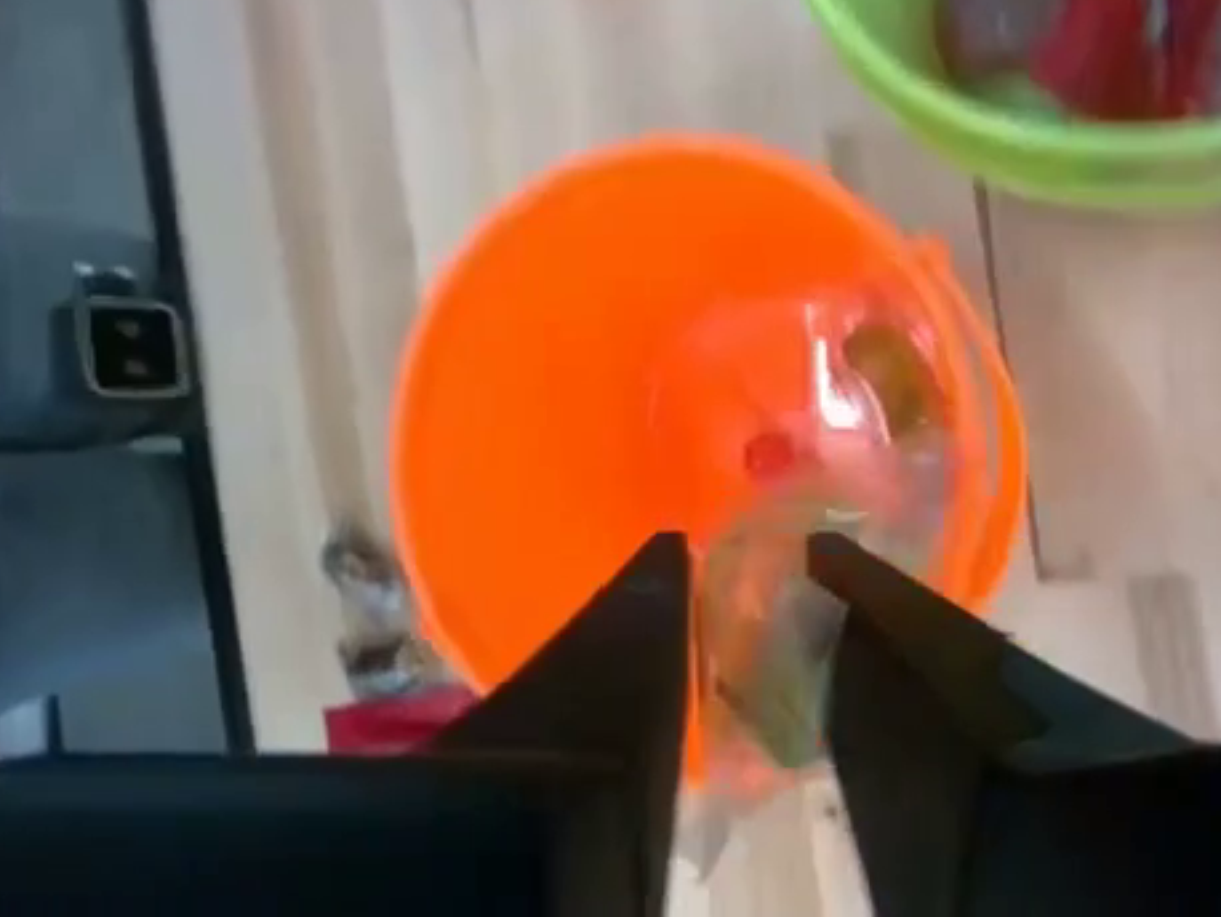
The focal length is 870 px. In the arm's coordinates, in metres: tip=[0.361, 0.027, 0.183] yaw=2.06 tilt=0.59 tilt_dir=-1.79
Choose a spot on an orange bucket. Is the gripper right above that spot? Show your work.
Orange bucket: pixel (531, 438)
Where the gripper would land: (986, 501)
Offset right in the image ≈ -0.119 m
Offset up in the image ≈ 0.019 m
Image right, in the arm's axes = (cos(yaw), sin(yaw)) = (cos(2.06), sin(2.06)) = (-0.470, 0.883)
Image up, in the arm's axes = (-sin(yaw), cos(yaw)) = (-0.883, -0.470)
Move = offset right * image right + offset up * image up = -0.119 * (-0.470, 0.883) + 0.019 * (-0.883, -0.470) = (0.039, -0.114) m
Goal = tip + move = (0.361, 0.027) + (0.039, -0.114) = (0.400, -0.087) m
Length of the move = sqrt(0.039^2 + (-0.114)^2) = 0.120 m
Lined up (within 0.02 m)? 0.120 >= 0.02, so no
